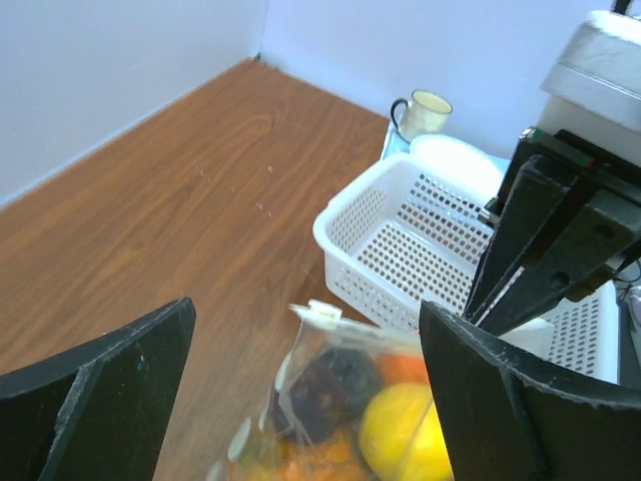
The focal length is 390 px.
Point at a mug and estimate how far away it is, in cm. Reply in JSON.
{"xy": [428, 110], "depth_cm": 76.4}
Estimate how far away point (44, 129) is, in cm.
47.3
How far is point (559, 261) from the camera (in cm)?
17.8
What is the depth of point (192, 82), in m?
0.736
